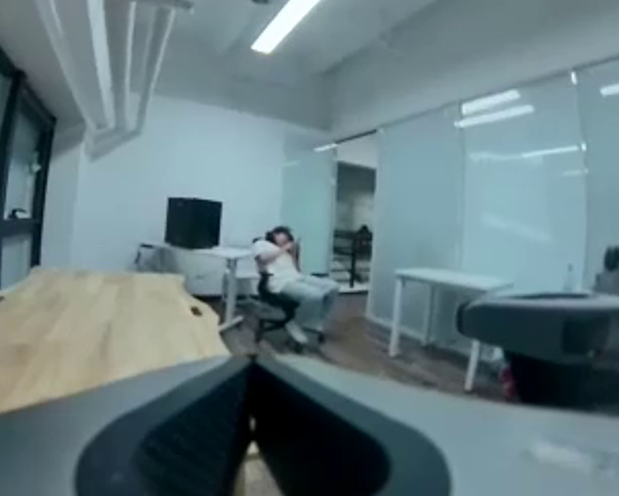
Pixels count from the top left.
Input: Quick one: depth of the surface at column 422, row 122 in feet? Number only.
Output: 10.6
Input: How do the surface at column 181, row 293 and the surface at column 81, row 153 compare, which is closer to the camera?
Output: surface at column 181, row 293
Input: The surface at column 15, row 68 and the surface at column 301, row 200: which of them is farther from the lens?
Output: surface at column 301, row 200
Input: What distance separates the surface at column 406, row 103 from the camera in feet? Number only.
Output: 11.1
Input: How distant is the surface at column 301, row 200 from the surface at column 395, row 334 in feet? Number only.
Output: 7.5
Input: Give me the depth of the surface at column 395, row 334. Give it in feet. Number only.
Output: 9.0
Input: What is the Euclidean distance between the surface at column 406, row 103 and the surface at column 181, row 293 in feet? Number only.
Output: 10.8
